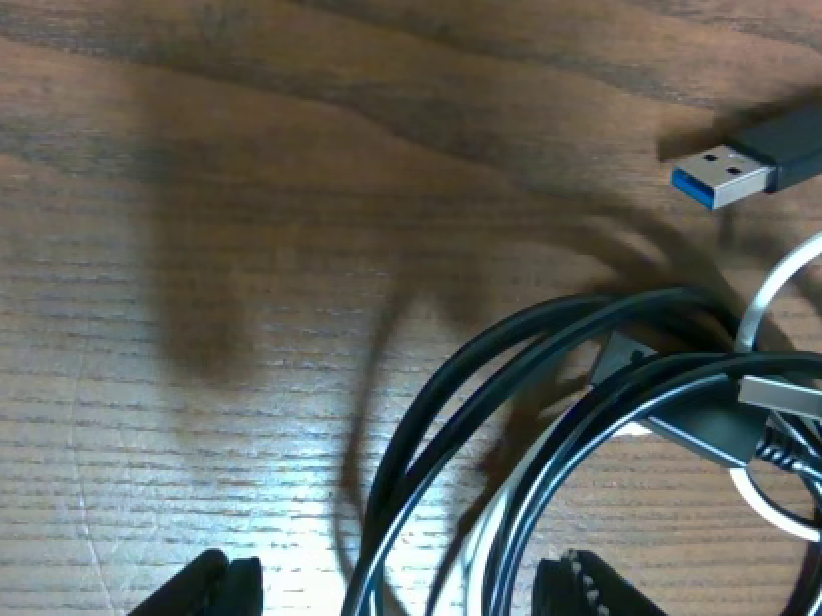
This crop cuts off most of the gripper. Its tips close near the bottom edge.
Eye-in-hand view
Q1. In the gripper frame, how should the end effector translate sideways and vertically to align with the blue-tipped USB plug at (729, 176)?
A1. 0.060 metres to the right and 0.051 metres up

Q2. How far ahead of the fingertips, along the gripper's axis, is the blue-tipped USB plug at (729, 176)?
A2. about 0.047 metres

